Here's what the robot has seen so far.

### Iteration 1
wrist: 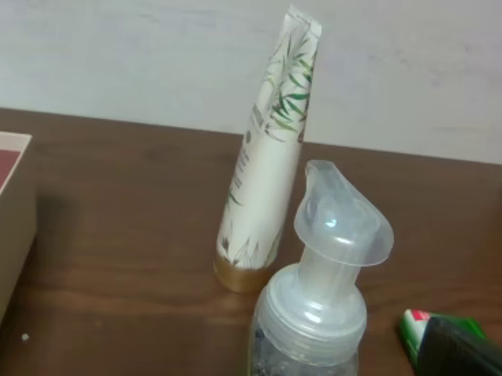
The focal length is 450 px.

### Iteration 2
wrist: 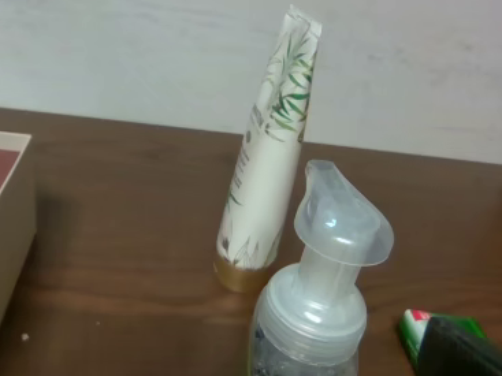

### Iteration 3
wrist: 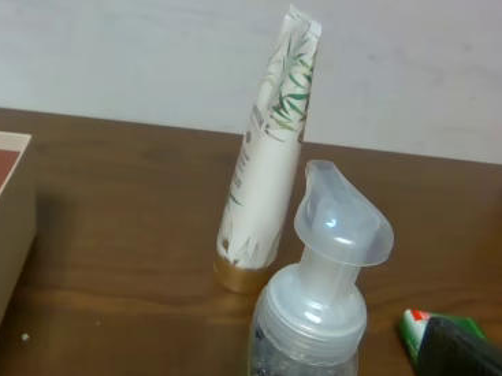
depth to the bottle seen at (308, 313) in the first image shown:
17.0 cm
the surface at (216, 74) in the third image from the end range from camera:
58.1 cm
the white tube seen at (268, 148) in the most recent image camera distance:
29.2 cm
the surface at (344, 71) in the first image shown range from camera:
60.7 cm
